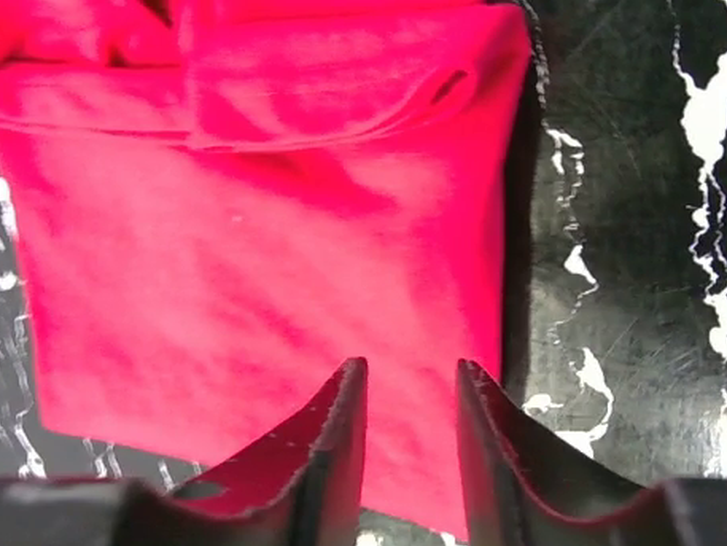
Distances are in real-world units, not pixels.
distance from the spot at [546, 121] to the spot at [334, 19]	2.6 inches
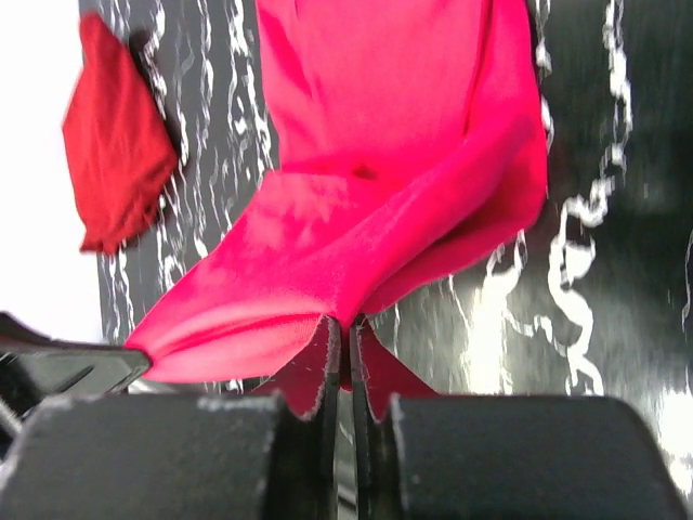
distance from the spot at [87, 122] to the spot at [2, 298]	12.4 inches
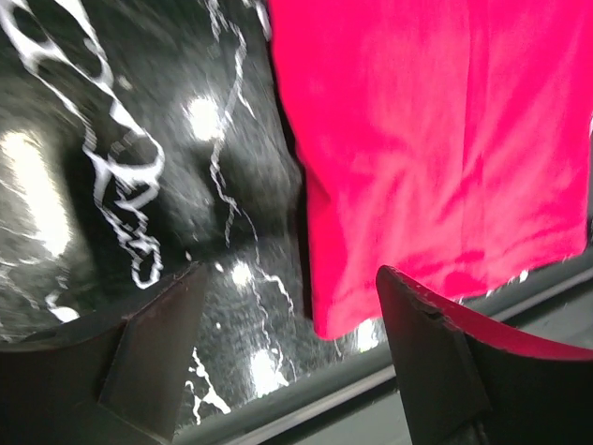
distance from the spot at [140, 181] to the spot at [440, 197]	6.0 inches
